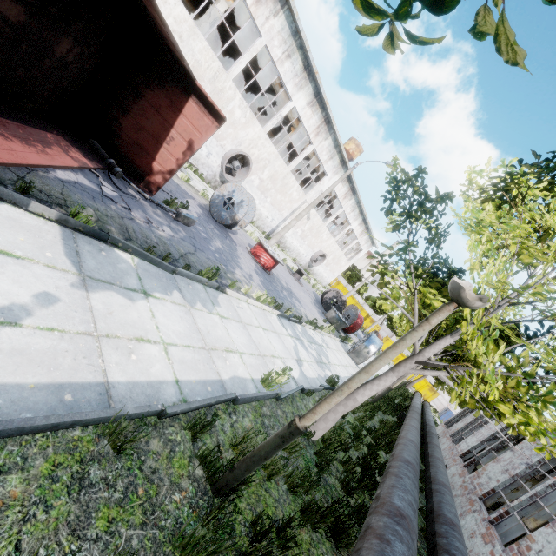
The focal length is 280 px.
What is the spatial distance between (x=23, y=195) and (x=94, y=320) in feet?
7.39

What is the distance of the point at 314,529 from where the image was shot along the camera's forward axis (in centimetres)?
386

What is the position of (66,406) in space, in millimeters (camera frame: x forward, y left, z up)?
(2490, 1895, -1148)

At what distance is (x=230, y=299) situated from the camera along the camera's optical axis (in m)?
7.65

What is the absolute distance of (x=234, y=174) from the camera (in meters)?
19.8

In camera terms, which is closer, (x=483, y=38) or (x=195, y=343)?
(x=483, y=38)

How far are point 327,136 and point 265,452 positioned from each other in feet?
77.0

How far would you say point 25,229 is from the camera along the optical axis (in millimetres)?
3545

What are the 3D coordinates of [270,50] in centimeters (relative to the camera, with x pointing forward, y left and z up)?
(1559, 41, 1274)

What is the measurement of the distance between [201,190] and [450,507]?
15.3 m

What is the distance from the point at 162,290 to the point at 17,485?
348 centimetres

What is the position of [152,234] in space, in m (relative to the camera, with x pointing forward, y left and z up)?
(6.51, 2.94, 1.01)

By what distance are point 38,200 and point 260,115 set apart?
116ft

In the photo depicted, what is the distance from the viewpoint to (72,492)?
2.11m

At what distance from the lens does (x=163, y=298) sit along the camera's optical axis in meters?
5.00

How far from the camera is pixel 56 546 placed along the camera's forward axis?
1848 millimetres

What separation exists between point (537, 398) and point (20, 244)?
7.57 metres

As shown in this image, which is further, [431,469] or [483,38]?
[431,469]

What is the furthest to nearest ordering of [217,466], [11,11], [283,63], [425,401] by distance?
[425,401], [283,63], [11,11], [217,466]

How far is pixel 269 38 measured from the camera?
15.1 m

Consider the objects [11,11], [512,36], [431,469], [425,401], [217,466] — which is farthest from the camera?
[425,401]

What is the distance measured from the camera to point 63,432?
2.33 metres

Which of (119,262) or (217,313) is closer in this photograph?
(119,262)
